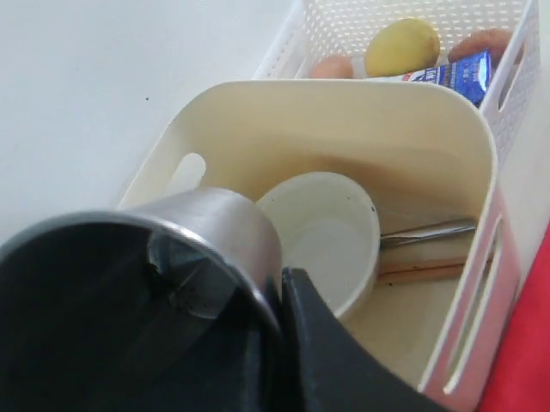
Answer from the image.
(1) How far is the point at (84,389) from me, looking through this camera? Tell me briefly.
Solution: I'd estimate 0.12 m.
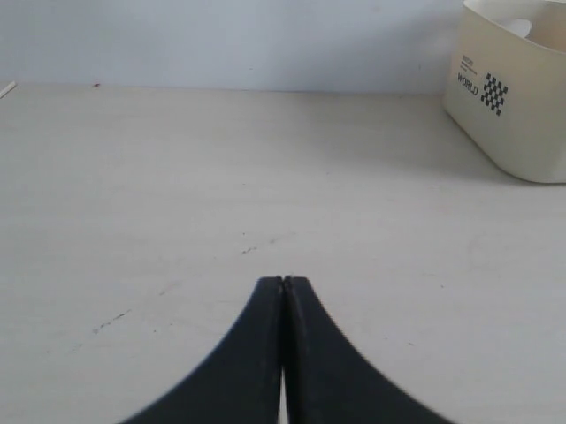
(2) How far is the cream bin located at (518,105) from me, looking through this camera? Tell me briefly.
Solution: I'd estimate 0.46 m.
